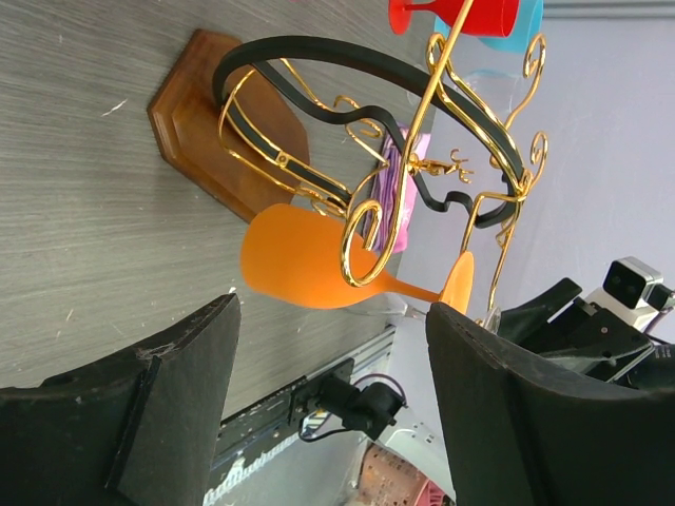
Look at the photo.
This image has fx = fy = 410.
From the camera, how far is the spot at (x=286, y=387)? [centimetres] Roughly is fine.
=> That's 67 centimetres.
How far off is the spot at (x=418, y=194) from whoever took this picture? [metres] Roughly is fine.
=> 0.95 metres from the camera.
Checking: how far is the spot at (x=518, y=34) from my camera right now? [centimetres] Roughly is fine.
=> About 67 centimetres from the camera.
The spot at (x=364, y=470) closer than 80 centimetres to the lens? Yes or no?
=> No
